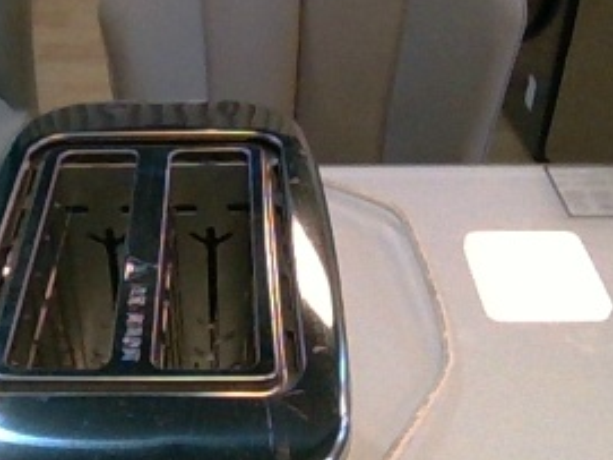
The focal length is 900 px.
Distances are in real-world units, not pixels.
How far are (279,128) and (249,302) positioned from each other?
0.116m

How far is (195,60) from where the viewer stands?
108.4 centimetres

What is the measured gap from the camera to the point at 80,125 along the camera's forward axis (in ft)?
1.410

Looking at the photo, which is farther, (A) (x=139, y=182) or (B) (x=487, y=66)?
(B) (x=487, y=66)

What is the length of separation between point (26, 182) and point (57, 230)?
3.2cm

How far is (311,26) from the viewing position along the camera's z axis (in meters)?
1.113

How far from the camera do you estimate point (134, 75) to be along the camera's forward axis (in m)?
1.011

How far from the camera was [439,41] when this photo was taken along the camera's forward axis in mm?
1072

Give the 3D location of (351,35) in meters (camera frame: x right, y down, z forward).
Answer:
(0.054, -0.240, 1.111)

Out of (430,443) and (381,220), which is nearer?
(430,443)

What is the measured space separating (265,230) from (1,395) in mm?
125

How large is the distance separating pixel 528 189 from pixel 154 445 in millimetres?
542

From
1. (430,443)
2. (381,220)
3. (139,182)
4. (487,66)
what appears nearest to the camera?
(139,182)

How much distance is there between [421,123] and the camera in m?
1.138

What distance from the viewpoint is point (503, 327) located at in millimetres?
626

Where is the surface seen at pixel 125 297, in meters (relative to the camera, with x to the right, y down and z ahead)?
(-0.069, 0.026, 0.340)

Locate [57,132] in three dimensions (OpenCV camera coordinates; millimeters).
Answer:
(-121, -47, 425)

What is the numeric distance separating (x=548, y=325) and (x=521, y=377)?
5.8 cm

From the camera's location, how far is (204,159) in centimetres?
41.9

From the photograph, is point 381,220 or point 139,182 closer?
point 139,182

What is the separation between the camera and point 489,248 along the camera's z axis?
0.697 m

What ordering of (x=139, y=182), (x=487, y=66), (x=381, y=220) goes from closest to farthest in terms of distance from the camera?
(x=139, y=182)
(x=381, y=220)
(x=487, y=66)

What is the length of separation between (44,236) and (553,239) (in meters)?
0.451
